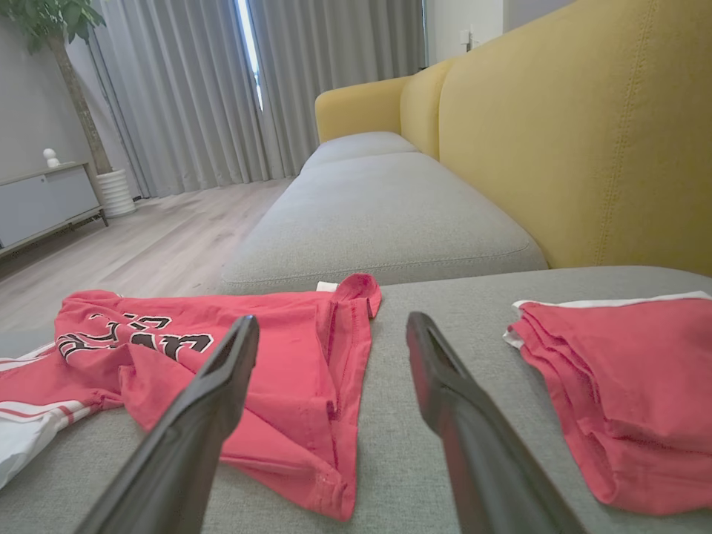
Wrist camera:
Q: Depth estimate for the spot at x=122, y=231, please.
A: The camera is 96.1 in from the spot at x=122, y=231.
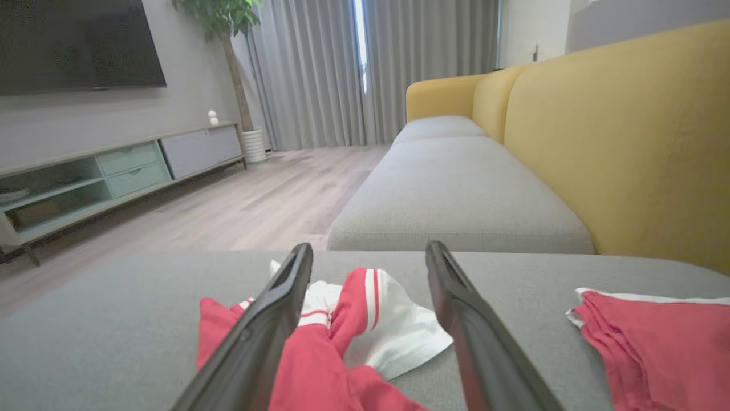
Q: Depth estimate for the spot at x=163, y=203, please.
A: The camera is 85.1 in from the spot at x=163, y=203.
